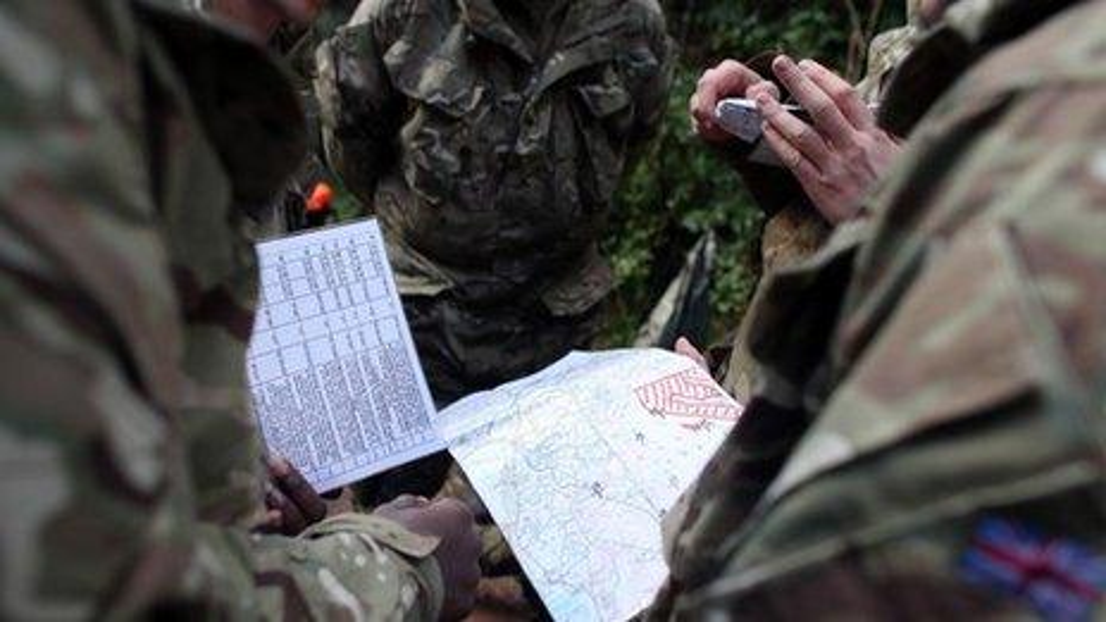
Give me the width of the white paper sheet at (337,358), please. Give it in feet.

Approximately 0.6 feet

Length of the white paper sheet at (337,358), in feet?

Approximately 0.9 feet

